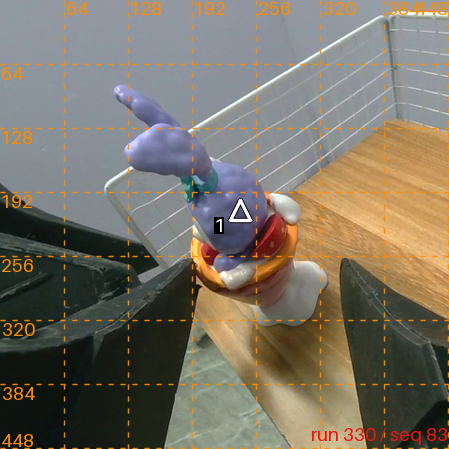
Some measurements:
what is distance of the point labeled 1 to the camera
It's 4.2 inches away.
